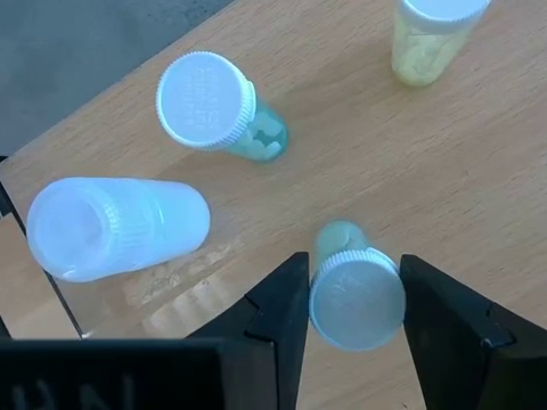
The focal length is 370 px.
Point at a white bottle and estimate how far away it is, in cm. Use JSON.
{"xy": [112, 226], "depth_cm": 10.7}
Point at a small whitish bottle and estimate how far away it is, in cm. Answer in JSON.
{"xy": [215, 117], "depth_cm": 10.1}
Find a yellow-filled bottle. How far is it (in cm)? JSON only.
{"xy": [433, 22], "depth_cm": 9.4}
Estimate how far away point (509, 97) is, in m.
0.147
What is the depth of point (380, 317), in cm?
9.8
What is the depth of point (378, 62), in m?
0.153
